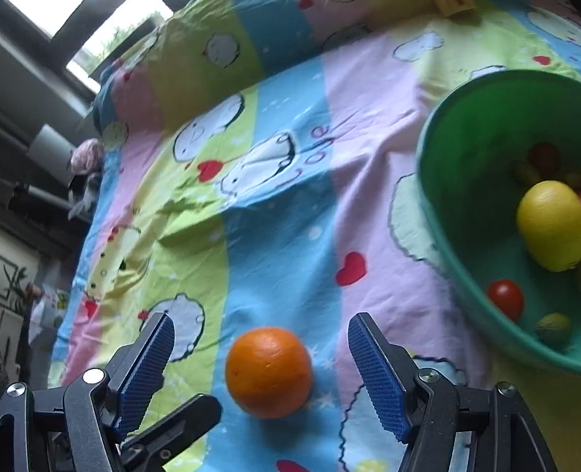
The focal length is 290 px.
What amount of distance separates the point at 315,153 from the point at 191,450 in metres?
0.31

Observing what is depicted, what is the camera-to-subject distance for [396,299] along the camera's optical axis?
17.2 cm

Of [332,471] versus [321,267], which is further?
[321,267]

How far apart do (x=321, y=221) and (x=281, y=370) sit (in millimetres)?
132

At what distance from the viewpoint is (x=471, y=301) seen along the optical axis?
4.09 inches

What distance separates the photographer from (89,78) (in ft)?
3.38

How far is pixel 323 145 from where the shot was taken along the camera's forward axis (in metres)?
0.30

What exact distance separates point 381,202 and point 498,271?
10.4 cm

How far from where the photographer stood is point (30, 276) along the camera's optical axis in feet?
5.36

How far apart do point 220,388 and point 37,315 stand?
1.01 metres

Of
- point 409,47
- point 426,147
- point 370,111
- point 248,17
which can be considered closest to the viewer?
point 426,147

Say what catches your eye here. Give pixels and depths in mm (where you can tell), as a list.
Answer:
- yellow lemon (553, 225)
- green bowl (432, 180): 158 mm

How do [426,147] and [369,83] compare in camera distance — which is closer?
[426,147]

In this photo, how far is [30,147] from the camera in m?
0.78

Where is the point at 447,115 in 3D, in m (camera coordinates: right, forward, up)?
(0.102, 0.158, 0.076)

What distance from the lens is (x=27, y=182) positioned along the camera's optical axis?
974 mm

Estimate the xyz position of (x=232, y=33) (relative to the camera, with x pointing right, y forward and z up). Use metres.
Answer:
(-0.100, 0.453, 0.383)

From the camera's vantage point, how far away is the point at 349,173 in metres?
0.24
